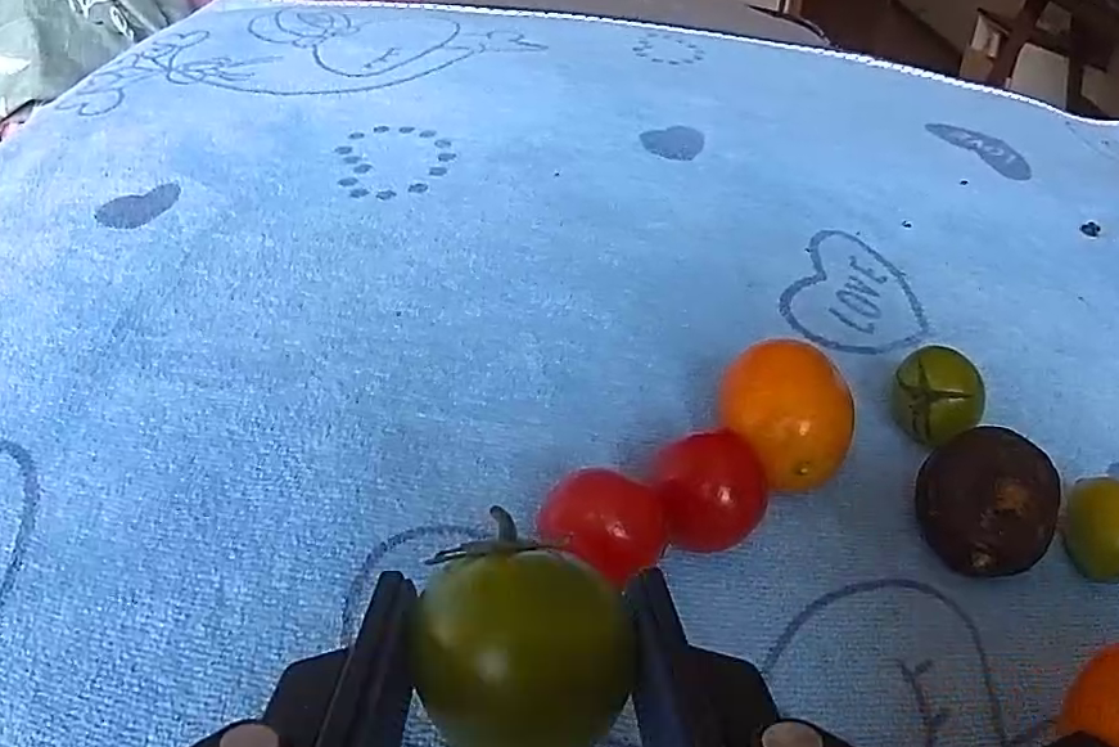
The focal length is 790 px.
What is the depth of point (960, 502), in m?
0.171
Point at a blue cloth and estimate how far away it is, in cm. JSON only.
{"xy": [303, 288], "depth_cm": 24.3}
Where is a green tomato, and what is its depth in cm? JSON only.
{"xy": [524, 642], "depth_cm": 10.0}
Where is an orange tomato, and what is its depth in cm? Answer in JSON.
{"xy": [788, 404], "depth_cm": 18.4}
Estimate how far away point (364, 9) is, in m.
0.488
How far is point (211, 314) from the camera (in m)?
0.230
